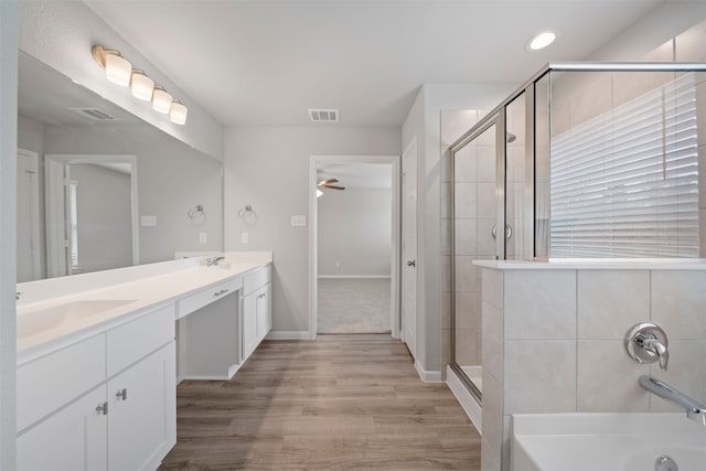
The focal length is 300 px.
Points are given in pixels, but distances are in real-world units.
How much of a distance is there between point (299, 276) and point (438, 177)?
5.98ft

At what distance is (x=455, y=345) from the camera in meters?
2.37

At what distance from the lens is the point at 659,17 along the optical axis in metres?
1.57

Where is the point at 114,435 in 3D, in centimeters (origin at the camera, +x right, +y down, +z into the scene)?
(-91, 76, 114)

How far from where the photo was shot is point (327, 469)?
1484 mm

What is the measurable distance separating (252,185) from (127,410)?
2.44 metres

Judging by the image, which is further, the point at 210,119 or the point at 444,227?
the point at 210,119

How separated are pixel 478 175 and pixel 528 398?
1.53 meters

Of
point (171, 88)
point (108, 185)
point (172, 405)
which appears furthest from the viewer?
point (171, 88)

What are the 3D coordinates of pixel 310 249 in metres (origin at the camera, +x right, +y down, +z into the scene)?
(-0.47, 0.16, 3.28)

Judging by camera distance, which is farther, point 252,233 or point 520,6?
point 252,233

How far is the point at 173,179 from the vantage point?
246 centimetres

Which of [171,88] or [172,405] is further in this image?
[171,88]

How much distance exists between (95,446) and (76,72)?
1704 mm

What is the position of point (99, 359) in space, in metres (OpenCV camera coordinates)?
(-0.91, 0.44, 1.07)

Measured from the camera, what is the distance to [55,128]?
4.76ft

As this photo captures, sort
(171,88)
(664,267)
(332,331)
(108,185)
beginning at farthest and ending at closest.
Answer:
(332,331) > (171,88) > (108,185) > (664,267)

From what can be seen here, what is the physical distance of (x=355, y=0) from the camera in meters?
1.53

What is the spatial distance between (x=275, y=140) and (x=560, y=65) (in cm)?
271

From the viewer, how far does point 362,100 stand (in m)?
2.66

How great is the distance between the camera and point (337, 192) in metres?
7.84

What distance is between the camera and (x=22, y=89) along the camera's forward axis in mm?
1287

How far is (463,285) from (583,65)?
1.53 metres
